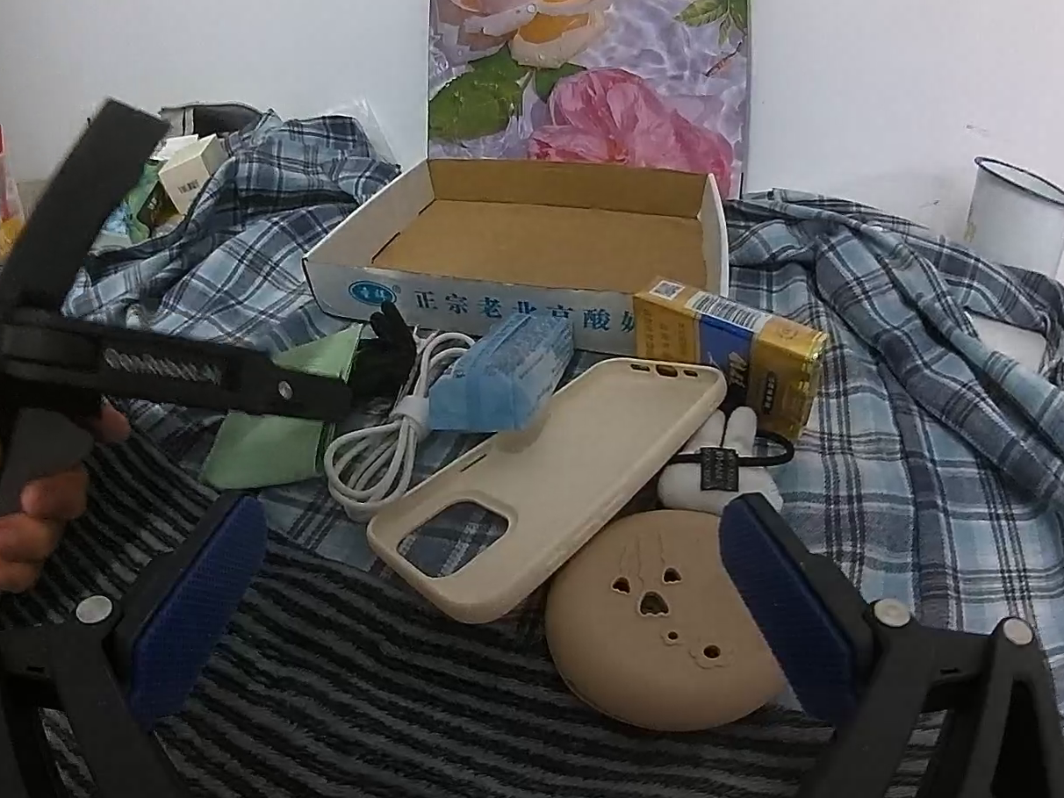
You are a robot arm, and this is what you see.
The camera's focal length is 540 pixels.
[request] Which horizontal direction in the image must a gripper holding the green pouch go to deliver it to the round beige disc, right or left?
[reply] right
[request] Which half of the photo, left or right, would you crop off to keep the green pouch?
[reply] right
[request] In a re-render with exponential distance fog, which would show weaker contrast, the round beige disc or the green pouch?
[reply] the green pouch
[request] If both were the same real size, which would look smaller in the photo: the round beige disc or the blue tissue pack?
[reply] the blue tissue pack
